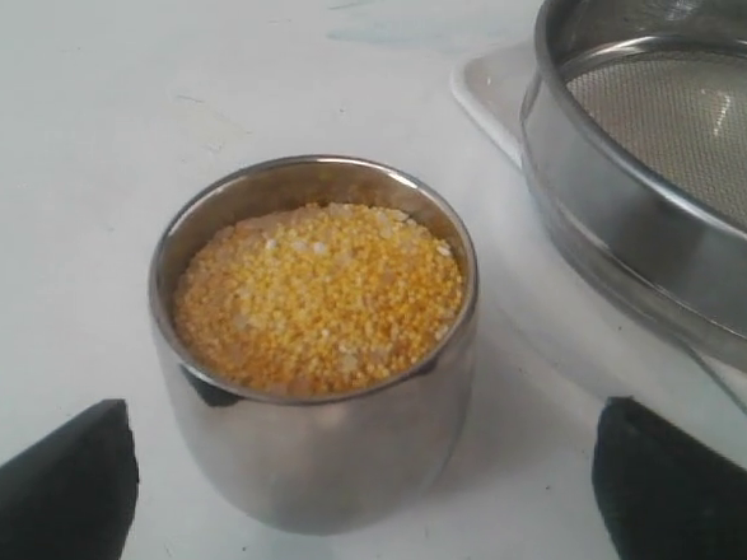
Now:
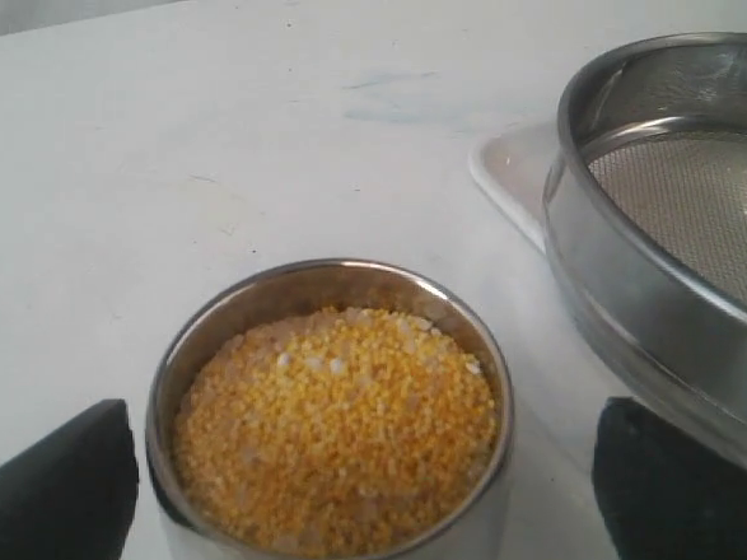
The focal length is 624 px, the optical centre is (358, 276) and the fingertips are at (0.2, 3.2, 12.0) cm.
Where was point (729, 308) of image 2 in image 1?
[692, 208]
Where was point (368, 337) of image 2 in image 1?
[348, 226]
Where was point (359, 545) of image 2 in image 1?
[340, 390]
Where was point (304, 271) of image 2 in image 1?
[287, 168]
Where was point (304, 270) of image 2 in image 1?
[287, 166]
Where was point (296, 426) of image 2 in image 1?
[283, 297]
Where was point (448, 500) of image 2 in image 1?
[418, 355]
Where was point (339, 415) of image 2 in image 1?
[321, 287]
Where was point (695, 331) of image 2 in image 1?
[657, 231]
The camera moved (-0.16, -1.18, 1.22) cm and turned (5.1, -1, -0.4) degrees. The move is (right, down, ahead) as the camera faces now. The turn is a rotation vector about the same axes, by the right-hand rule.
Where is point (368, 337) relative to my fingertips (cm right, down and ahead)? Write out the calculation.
Same point in image 1: (348, 226)
Lens distortion: small
Corrected for the turn = (348, 226) rotated by (-5.1, 1, 0.4) degrees = (359, 282)
Disparity in y = 282 - 337 = -55 px
Pixels from centre = 282 - 276 = 6 px
Depth = (focal length * move down - pixels from centre * move ahead) / disparity = (624 * (-1.18) - 6 * 1.22) / (-55) = (-736.32 - 7.32) / (-55) = -743.64 / (-55) = 13.5 cm
Right of the camera = (x - centre x) * depth / focal length = (368 - 358) * 13.5 / 624 = 0.2 cm
Down from the camera = (y - centre y) * depth / focal length = (337 - 276) * 13.5 / 624 = 1.3 cm
Offset = (right, down, depth) - fingertips = (0.2, 1.3, 13.5) - (0.2, 3.2, 12.0) = (0.0, -1.9, 1.5) cm
Would closing now pinch that exact spot? no
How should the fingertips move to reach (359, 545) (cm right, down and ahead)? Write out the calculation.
Same point in image 1: (340, 390)
Lens distortion: small
Corrected for the turn = (340, 390) rotated by (-5.1, 1, 0.4) degrees = (350, 448)
Disparity in y = 448 - 545 = -97 px
Pixels from centre = 448 - 276 = 172 px
Depth = (focal length * move down - pixels from centre * move ahead) / disparity = (624 * (-1.18) - 172 * 1.22) / (-97) = (-736.32 - 209.84) / (-97) = -946.16 / (-97) = 9.8 cm
Right of the camera = (x - centre x) * depth / focal length = (359 - 358) * 9.8 / 624 = 0.0 cm
Down from the camera = (y - centre y) * depth / focal length = (545 - 276) * 9.8 / 624 = 4.2 cm
Offset = (right, down, depth) - fingertips = (0.0, 4.2, 9.8) - (0.2, 3.2, 12.0) = (-0.2, 1.0, -2.2) cm
Would closing now pinch that exact spot? yes
